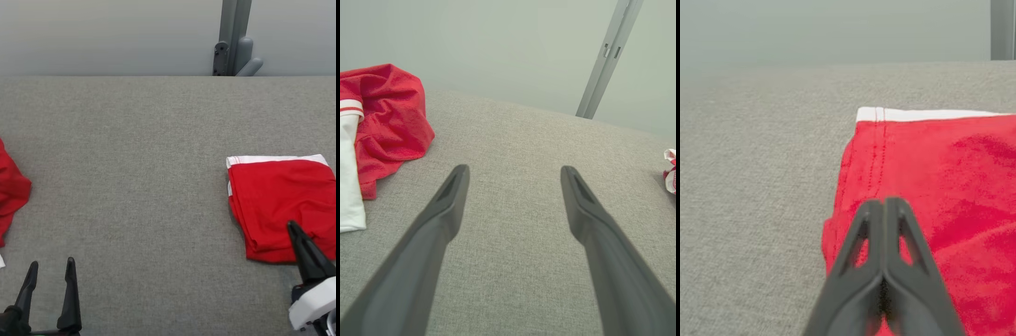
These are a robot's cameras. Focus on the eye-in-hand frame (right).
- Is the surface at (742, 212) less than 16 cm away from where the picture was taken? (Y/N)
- N
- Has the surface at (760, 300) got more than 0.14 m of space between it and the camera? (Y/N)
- Y
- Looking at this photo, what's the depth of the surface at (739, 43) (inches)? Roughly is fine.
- about 35 in
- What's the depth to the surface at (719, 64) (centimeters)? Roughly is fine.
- about 94 cm
